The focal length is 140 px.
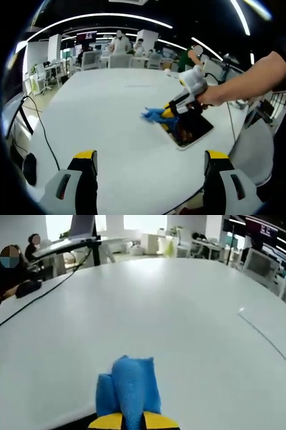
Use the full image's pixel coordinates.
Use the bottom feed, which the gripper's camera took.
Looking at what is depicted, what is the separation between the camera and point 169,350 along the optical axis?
0.190 metres

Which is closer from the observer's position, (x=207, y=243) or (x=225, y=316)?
(x=225, y=316)

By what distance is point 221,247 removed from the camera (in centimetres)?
310.3

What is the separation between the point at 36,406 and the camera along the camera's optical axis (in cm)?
10.9

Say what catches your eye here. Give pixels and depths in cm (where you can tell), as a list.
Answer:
- cable [41, 296]
- seated person [8, 274]
- cloth [130, 386]: 11.0 cm

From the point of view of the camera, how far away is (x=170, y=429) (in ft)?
0.227

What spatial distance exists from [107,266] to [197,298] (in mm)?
342

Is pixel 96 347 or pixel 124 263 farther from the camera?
pixel 124 263

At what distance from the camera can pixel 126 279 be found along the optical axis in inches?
15.22

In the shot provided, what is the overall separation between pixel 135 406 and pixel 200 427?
78 millimetres

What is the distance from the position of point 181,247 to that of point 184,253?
0.563ft

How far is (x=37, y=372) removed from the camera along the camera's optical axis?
14.5 cm

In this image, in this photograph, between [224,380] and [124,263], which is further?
[124,263]

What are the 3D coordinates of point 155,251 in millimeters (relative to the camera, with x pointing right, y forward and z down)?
(434, 4226, -2261)

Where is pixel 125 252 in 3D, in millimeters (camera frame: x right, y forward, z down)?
(-521, 4420, -2356)

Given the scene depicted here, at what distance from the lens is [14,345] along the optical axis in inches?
7.14

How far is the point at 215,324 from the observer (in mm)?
249

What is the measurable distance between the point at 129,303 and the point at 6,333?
0.278 meters
